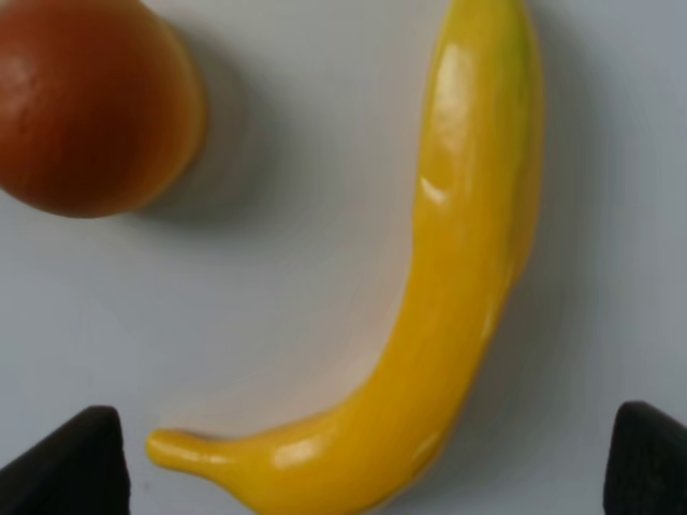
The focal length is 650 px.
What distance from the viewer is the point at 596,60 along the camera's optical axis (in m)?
0.214

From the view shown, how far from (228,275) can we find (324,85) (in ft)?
0.247

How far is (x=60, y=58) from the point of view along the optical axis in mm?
168

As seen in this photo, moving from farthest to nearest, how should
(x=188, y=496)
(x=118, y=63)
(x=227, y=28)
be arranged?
(x=188, y=496), (x=227, y=28), (x=118, y=63)

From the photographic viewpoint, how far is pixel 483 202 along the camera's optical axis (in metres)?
0.188

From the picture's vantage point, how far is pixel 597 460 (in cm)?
24.2

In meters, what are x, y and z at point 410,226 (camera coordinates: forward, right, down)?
(0.229, 0.023, -0.011)

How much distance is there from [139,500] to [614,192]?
21.2 centimetres

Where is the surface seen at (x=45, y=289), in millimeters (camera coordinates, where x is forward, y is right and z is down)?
(241, -109, 11)

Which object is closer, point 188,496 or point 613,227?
point 613,227

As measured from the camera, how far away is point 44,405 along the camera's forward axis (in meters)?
0.253

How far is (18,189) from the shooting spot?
0.177 m

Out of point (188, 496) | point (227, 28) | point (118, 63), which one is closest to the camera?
point (118, 63)

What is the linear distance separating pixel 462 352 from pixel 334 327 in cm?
5.8

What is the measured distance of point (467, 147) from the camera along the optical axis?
18.8cm

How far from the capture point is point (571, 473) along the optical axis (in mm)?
245

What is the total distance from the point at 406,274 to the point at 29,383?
14.9 centimetres

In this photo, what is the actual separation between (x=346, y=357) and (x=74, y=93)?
0.416 feet

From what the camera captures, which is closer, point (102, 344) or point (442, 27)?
point (442, 27)

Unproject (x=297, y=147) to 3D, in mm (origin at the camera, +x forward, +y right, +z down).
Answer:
(226, -17, -38)

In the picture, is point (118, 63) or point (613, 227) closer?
point (118, 63)

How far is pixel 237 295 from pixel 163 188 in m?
0.053

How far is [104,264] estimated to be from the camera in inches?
9.37
